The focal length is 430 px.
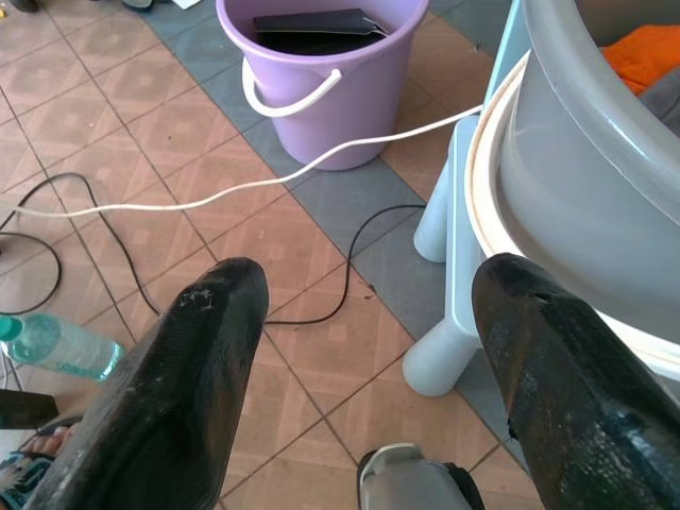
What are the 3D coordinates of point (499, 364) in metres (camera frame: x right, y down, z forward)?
(0.032, 0.022, 0.087)

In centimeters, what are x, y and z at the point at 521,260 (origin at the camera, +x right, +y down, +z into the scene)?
(3.7, 0.1, 8.9)

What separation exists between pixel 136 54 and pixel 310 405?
0.911 meters

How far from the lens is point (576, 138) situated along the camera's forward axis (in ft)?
0.552

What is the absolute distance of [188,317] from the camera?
0.219ft

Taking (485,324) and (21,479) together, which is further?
(21,479)

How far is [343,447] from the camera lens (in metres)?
0.646

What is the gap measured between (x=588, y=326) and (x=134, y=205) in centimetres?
91.4

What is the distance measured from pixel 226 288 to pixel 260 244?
737 mm

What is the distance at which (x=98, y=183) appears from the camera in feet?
2.909

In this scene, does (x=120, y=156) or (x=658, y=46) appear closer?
(x=658, y=46)

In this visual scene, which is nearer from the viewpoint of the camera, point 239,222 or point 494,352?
point 494,352

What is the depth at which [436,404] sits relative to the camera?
0.662 m

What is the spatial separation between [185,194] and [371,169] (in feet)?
1.228

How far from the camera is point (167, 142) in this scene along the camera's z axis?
0.916 metres

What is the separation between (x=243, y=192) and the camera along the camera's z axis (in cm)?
85.2

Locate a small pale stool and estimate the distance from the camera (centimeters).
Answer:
[446,320], 48.2 centimeters

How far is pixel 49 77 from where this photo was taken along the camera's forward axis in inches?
39.75
